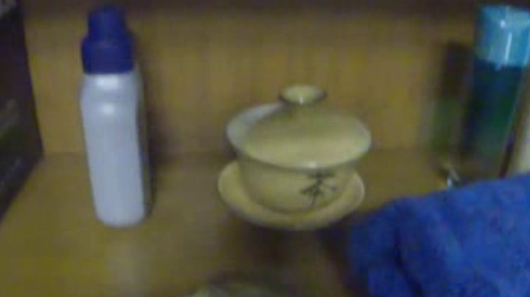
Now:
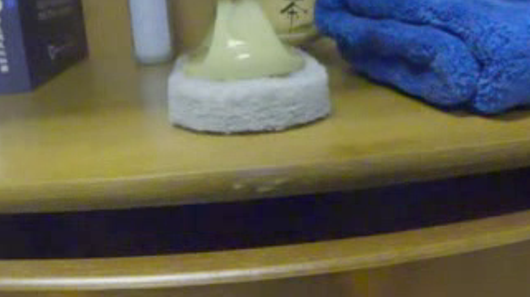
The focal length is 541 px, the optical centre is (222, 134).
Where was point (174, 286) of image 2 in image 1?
out of view
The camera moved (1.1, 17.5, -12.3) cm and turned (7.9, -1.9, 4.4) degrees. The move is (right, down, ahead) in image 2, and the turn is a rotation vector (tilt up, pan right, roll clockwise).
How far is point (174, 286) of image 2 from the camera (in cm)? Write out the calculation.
Same point in image 1: out of view, so can't triangulate
Depth ≈ 13.4 cm
